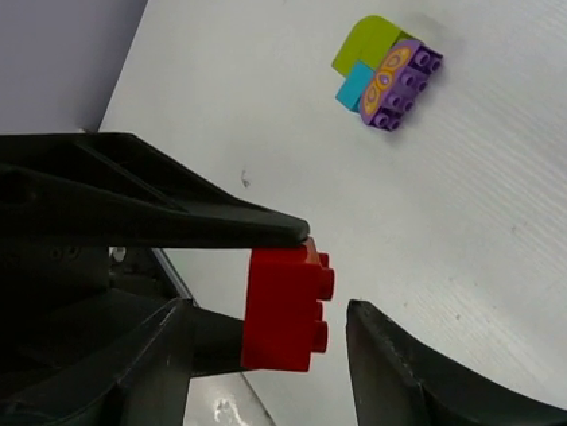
Q1. If a depth image from this camera shows near things brighter, would the small red plastic lego brick @ (290, 285) appear brighter than the purple lego @ (406, 69)?
A1. yes

Q2. Moving at the same steady speed straight from the camera, which could the gripper reach last, the purple lego @ (406, 69) or the small red plastic lego brick @ (290, 285)?
A2. the purple lego

Q3. If you cropped rows off the top of the photo one at a time, which of the small red plastic lego brick @ (290, 285) or the purple lego @ (406, 69) would disappear first?
A3. the purple lego

Q4. Suppose the photo is turned upside down. Does the purple lego @ (406, 69) end up nearer the top than the small red plastic lego brick @ (290, 285)?
A4. no

Q5. Scanning the photo from its right edge to its left, does the centre come after or before the purple lego @ (406, 69)?
A5. after

Q6. Want the purple lego @ (406, 69) farther from the image centre? Push it from which side, left or right?
A6. left

